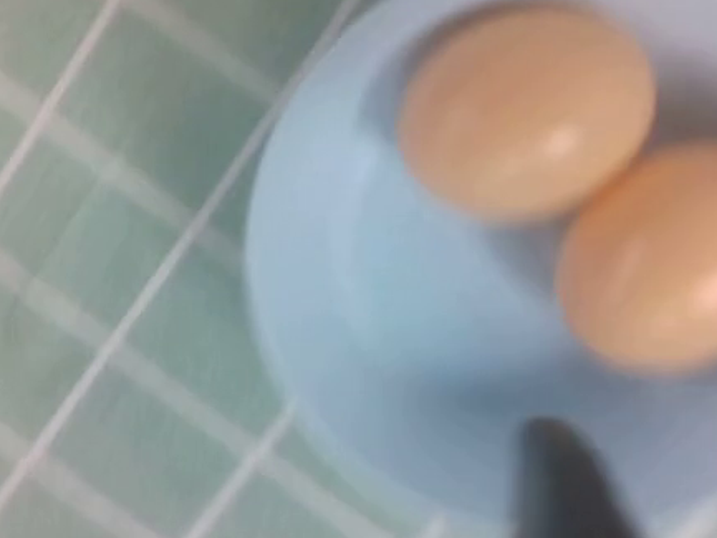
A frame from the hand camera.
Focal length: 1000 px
### How far does the camera sit from point (76,224)? Answer in a sentence.
I'd estimate 25.3 centimeters.

### Estimate the distance between the camera and point (262,227). Answer in a sentence.
The depth is 20.5 centimeters.

### How far from point (489,351) is point (517,86)? Answer in a sentence.
That's roughly 7.1 centimeters.

### Is point (696,424) less than 40 centimeters out from the lens? (yes/no)
yes

### From where this photo was taken, how far away is point (517,86)? Tell me briefly.
Estimated at 19.8 centimeters.

### If I'm looking through this camera, how far away is point (692,144)? Answer in a sentence.
The depth is 21.1 centimeters.

### Estimate the camera's range to point (489,351). Answer in a sentence.
That's 24.2 centimeters.

